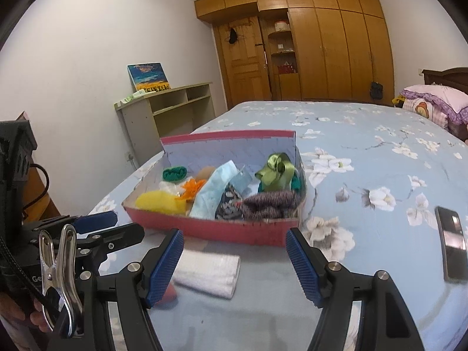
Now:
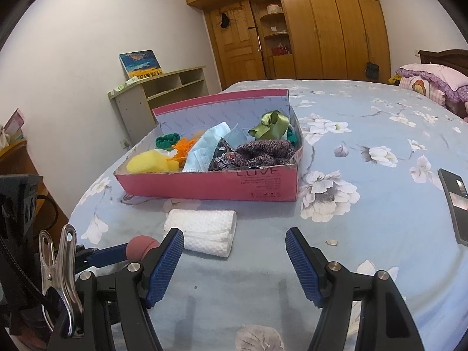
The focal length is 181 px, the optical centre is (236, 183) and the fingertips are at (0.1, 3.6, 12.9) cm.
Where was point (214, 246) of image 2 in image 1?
[220, 288]
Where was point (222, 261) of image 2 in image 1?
[226, 300]
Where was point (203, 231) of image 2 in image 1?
[210, 274]
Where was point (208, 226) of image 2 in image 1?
[215, 270]
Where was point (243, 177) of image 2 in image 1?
[249, 227]
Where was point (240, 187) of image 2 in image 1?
[245, 234]
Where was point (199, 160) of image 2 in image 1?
[207, 203]
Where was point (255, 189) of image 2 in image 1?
[258, 236]
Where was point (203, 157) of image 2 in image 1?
[210, 200]
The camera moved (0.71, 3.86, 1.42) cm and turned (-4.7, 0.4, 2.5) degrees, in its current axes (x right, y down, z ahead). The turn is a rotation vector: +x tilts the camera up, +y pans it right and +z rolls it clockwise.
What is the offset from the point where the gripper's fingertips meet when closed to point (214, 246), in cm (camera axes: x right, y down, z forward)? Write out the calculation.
In image 1: (220, 288)
Lens distortion: too large to triangulate
Estimated depth ≈ 16.3 cm
Right of the camera ≈ -2.0 cm
Down from the camera ≈ 5.9 cm
From the fingertips = (right, down, depth) − fingertips = (-2.0, 5.9, 16.3) − (0.1, 3.6, 12.9) = (-2.1, 2.3, 3.4) cm
Between the fingers? no
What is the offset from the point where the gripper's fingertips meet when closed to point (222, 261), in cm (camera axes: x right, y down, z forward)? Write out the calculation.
In image 1: (226, 300)
Lens distortion: too large to triangulate
Estimated depth ≈ 16.3 cm
Right of the camera ≈ -1.3 cm
Down from the camera ≈ 7.5 cm
From the fingertips = (right, down, depth) − fingertips = (-1.3, 7.5, 16.3) − (0.1, 3.6, 12.9) = (-1.4, 3.9, 3.4) cm
Between the fingers? no
